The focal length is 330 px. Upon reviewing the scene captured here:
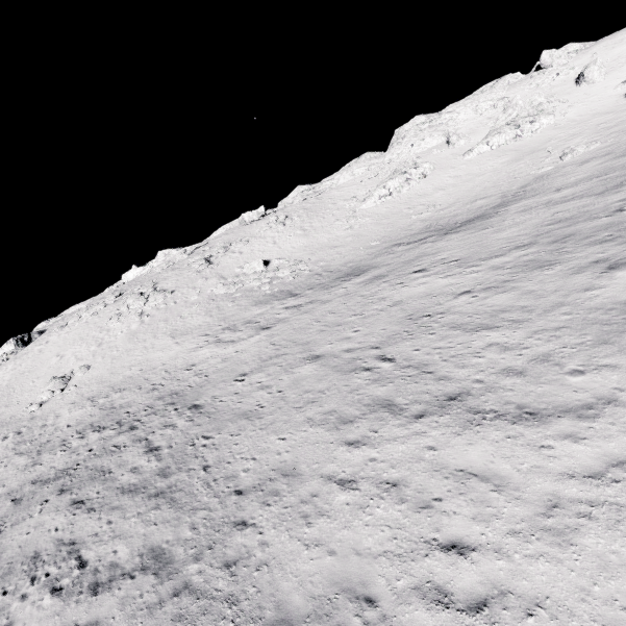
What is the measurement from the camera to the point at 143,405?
19998 mm

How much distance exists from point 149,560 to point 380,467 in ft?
23.5

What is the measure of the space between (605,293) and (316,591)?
14.2 m

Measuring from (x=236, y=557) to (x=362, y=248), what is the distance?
30847 mm

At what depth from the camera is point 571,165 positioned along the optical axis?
32.3 m

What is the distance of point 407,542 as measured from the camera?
761cm

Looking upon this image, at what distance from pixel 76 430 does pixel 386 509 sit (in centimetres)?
2067

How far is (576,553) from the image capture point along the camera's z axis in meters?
6.34

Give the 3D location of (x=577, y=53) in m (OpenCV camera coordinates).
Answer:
(41.74, -40.88, 53.01)

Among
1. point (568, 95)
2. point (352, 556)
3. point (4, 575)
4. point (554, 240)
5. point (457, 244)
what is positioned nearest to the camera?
point (352, 556)

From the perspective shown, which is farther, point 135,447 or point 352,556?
point 135,447

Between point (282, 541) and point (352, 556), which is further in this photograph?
point (282, 541)

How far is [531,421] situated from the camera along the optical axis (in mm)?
9282

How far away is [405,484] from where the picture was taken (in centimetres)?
891

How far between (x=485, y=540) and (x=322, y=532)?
385 cm

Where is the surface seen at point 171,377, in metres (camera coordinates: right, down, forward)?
(-9.62, 4.40, 22.62)

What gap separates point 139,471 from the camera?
44.9 feet

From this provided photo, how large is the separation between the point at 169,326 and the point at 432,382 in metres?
27.2

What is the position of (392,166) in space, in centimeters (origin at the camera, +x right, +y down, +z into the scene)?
(1312, -2430, 5559)

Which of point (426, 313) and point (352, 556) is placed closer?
point (352, 556)

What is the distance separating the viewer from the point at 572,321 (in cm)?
1219

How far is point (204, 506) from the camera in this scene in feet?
34.7

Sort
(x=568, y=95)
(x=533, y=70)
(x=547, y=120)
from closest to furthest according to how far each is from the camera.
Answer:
(x=547, y=120)
(x=568, y=95)
(x=533, y=70)
